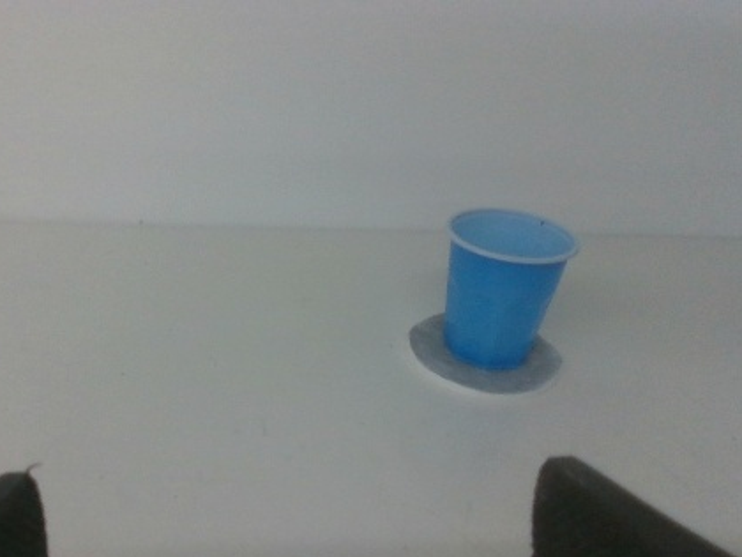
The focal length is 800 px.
Prompt: Current distance from fingertips to the cup seen at (502, 289), in inches?
Response: Right now, the cup seen at (502, 289) is 13.1 inches from the gripper tips.

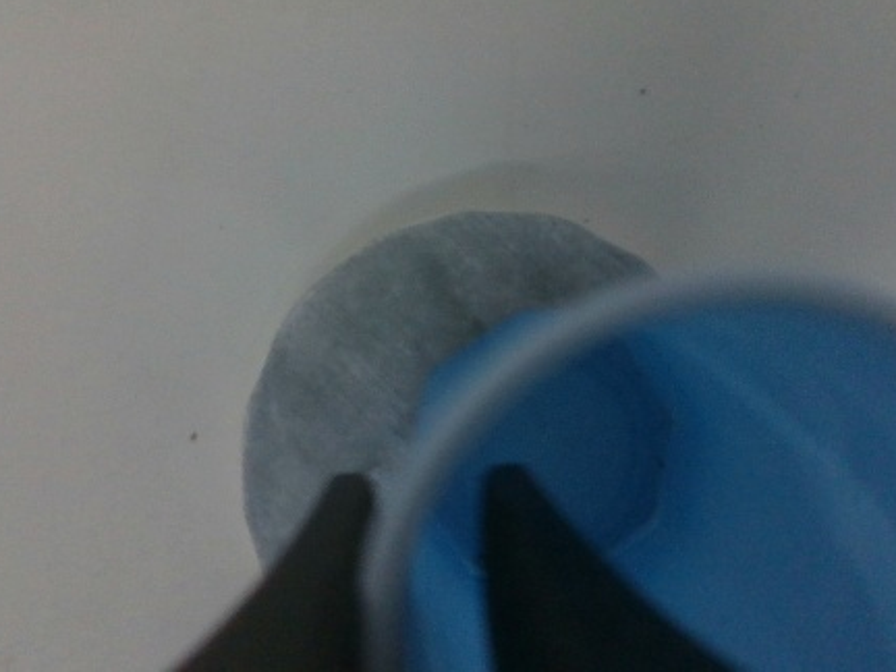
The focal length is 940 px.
Prompt: Current distance from fingertips to the cup seen at (778, 486), in inches?
Response: Right now, the cup seen at (778, 486) is 3.4 inches from the gripper tips.

